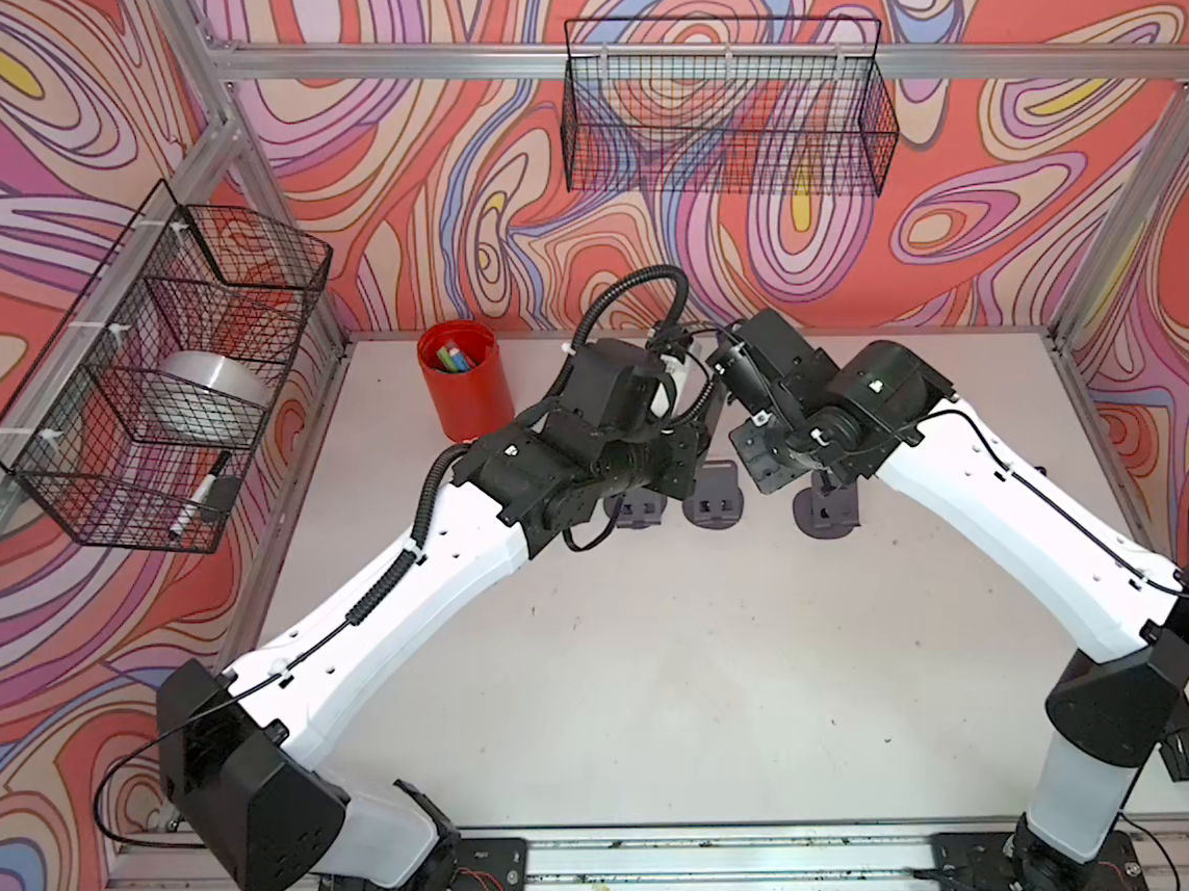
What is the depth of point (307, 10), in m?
0.88
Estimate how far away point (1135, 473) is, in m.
1.10
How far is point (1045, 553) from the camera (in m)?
0.46
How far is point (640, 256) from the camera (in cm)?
116.2
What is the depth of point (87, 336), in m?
0.70
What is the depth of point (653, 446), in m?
0.64
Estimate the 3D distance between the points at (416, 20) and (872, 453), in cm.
75.7
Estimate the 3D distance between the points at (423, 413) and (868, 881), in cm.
78.5
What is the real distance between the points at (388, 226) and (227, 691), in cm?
82.7
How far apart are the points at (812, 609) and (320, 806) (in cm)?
63.2
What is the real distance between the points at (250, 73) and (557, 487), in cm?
75.4
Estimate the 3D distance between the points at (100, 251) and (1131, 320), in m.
1.27
